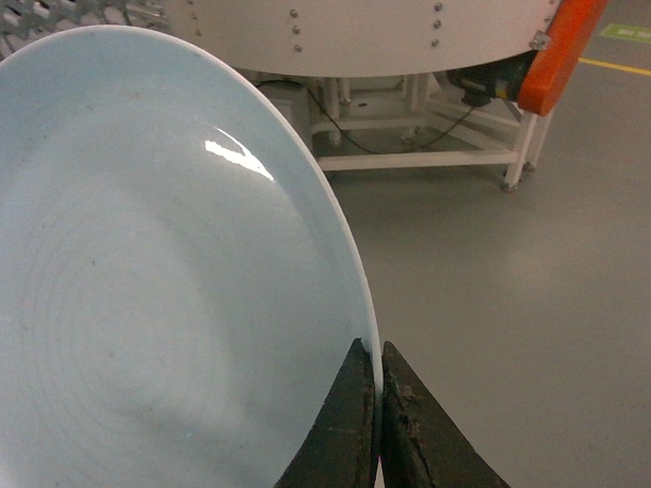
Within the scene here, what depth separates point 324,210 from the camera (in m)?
0.10

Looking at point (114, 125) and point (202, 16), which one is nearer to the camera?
point (114, 125)

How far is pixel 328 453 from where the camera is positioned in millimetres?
66

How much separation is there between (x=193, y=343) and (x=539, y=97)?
1409 mm

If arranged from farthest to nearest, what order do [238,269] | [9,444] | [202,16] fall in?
1. [202,16]
2. [9,444]
3. [238,269]

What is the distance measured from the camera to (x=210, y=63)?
0.10 m

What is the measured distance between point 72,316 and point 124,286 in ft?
0.08

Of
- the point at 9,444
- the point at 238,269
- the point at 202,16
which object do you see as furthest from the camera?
the point at 202,16

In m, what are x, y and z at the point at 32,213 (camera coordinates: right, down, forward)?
(-0.098, -0.010, 0.144)

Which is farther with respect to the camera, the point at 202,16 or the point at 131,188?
the point at 202,16

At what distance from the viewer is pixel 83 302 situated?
0.14m

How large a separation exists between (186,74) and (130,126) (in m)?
0.03

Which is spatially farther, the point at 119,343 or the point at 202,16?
the point at 202,16

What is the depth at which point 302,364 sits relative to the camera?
0.344 ft

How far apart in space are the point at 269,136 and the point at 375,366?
57mm

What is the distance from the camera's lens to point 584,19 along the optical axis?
118.3 cm

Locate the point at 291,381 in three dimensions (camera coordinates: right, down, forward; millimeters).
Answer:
(-9, 35, 106)

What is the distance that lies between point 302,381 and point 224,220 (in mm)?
47

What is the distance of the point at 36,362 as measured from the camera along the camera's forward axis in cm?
14.4

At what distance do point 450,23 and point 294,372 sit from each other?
1222 mm

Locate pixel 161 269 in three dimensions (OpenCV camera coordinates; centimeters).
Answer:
(-5.0, 0.8, 13.0)

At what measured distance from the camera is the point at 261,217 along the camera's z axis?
10.9 centimetres

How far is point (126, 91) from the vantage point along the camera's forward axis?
126 millimetres
